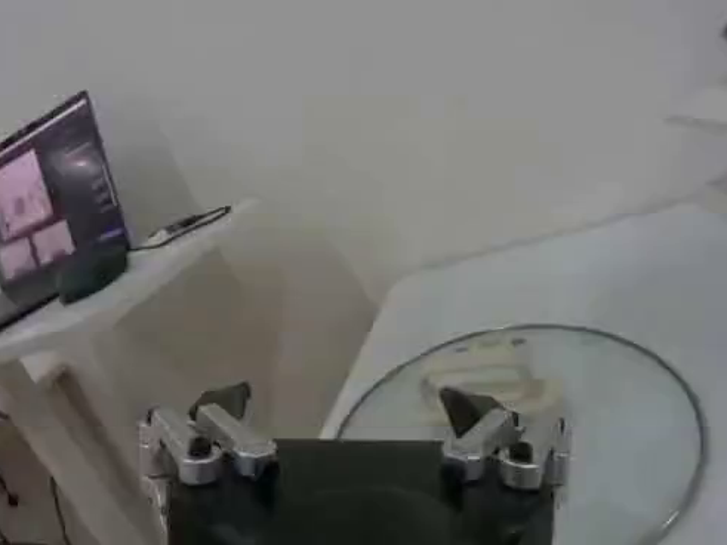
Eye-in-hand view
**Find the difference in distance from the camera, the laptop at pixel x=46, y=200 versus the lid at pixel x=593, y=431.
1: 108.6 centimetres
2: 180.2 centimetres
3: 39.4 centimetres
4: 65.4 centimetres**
3: 39.4 centimetres

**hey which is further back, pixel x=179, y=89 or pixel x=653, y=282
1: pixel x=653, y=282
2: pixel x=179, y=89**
2: pixel x=179, y=89

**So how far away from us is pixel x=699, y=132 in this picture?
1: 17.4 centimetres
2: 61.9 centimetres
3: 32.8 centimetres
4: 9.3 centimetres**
2: 61.9 centimetres

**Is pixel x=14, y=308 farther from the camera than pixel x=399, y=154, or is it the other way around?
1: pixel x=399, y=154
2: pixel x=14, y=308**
1: pixel x=399, y=154

